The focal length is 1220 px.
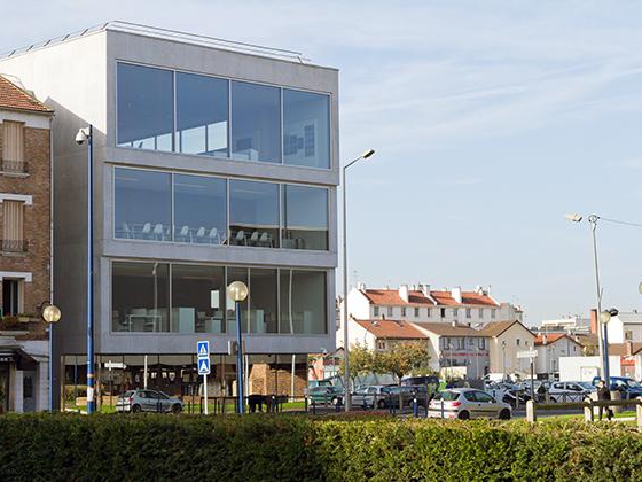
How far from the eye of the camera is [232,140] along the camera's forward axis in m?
48.3

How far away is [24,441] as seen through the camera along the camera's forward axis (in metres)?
19.0

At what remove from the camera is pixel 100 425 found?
18.3 m

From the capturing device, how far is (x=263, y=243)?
4900 centimetres

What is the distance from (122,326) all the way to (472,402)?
14.7m

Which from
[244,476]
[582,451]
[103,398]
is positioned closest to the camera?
[582,451]

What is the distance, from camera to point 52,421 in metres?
18.9

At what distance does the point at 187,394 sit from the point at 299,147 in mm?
11022

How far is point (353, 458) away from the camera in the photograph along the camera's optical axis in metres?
16.0

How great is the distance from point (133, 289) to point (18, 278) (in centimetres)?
430

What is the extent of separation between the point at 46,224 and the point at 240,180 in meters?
7.98

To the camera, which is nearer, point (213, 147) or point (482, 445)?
point (482, 445)

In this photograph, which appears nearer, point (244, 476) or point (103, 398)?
point (244, 476)

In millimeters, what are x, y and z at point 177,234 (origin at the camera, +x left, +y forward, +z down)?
(5504, 46688, -241)

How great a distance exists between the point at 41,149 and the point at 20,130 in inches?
41.2

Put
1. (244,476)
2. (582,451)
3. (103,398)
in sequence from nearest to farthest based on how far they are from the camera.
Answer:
(582,451)
(244,476)
(103,398)

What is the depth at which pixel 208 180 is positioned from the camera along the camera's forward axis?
156 feet

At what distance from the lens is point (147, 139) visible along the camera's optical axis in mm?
46219

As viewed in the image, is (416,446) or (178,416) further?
(178,416)

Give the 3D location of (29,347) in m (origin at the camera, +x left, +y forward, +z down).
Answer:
(10.50, 43.91, 3.82)

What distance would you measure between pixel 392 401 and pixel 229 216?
517 inches

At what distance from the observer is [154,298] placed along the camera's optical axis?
152 feet

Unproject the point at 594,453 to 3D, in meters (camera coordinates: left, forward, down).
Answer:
(-3.02, 13.46, 2.35)
